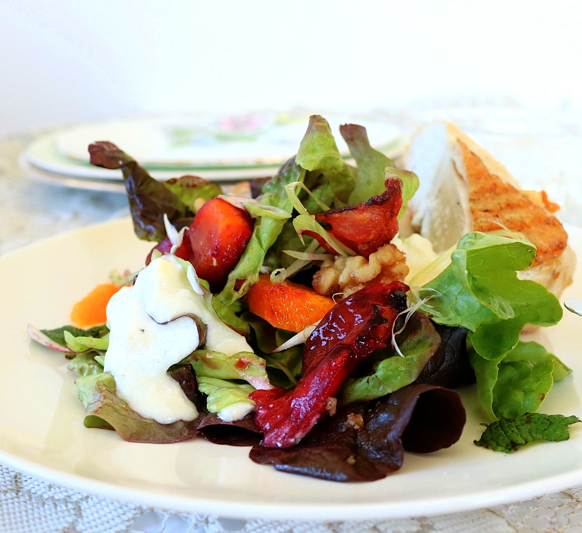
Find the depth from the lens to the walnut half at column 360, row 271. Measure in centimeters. Estimated at 31.7cm.
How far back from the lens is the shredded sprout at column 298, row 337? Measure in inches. It's roughly 12.4in from the lens.
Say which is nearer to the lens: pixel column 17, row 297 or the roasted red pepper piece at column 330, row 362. The roasted red pepper piece at column 330, row 362, it seems.
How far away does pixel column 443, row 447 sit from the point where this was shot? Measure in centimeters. It's 27.1cm away.
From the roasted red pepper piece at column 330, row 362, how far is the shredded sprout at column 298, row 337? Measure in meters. I'd say 0.030m.
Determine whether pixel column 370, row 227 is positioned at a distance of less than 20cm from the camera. no
